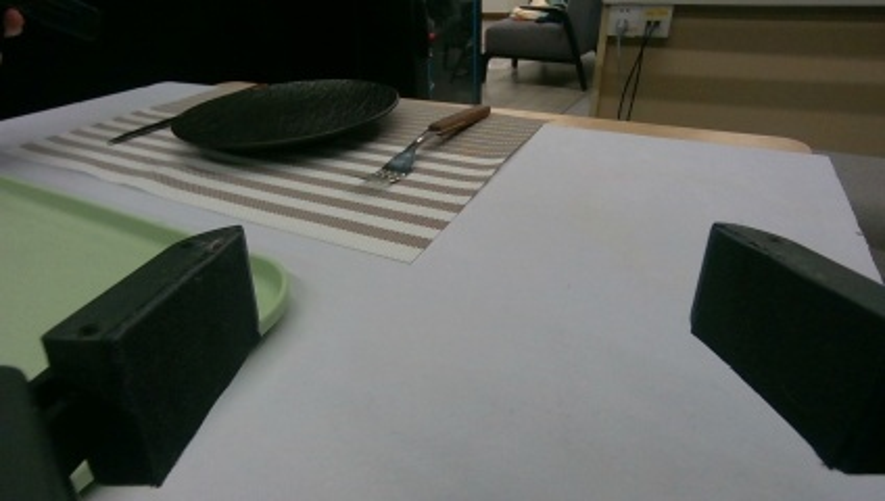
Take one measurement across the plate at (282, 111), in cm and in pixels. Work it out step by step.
Actual size ≈ 20.5 cm
Edges: (171, 125), (398, 103)
Size in the image = √((398 − 171)² + (125 − 103)²) = 228 px
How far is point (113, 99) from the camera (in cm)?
58.8
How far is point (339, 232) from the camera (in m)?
0.275
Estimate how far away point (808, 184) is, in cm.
29.7
